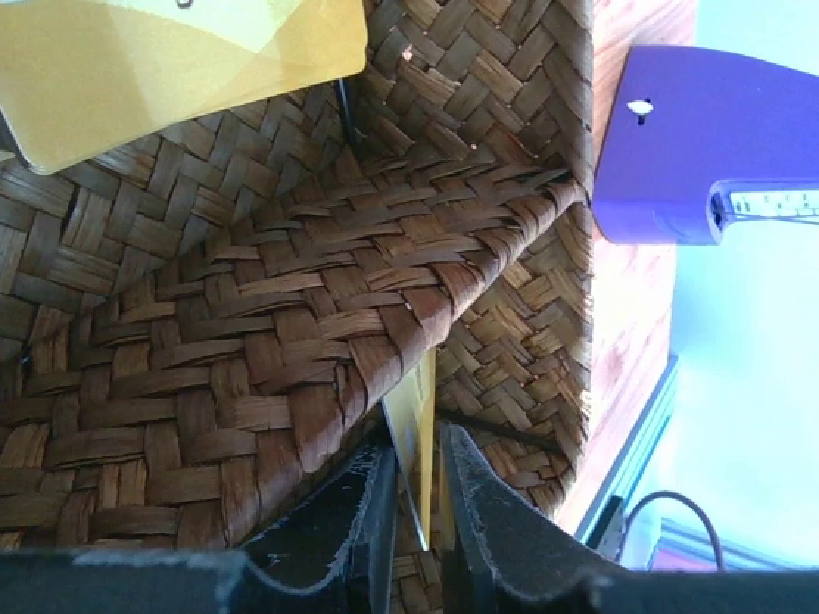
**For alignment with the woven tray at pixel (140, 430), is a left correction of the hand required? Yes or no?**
Yes

